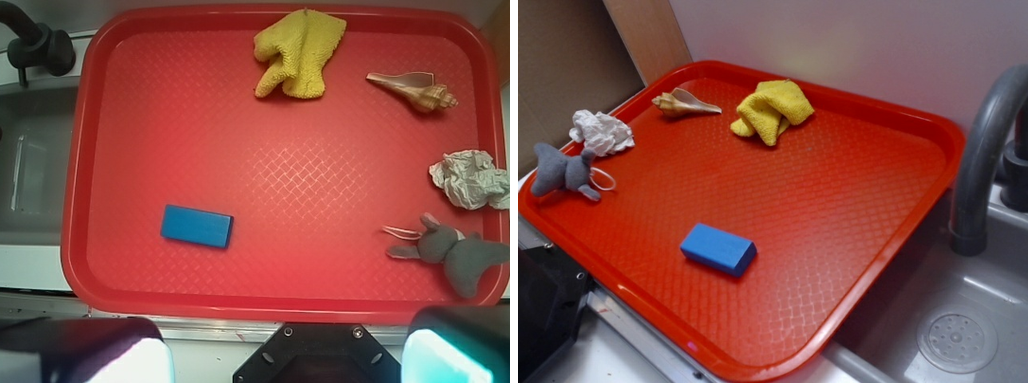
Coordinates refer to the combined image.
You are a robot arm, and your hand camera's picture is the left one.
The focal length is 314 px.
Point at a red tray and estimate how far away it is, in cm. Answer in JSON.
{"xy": [91, 267], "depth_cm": 31.0}
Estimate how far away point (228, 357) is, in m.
0.310
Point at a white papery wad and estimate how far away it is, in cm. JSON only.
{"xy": [471, 179], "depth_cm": 28.0}
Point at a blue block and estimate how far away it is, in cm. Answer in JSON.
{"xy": [198, 225], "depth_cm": 30.2}
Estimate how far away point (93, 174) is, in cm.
32.1
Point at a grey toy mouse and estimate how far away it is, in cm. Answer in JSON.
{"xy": [452, 252], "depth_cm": 27.2}
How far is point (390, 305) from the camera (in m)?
0.291
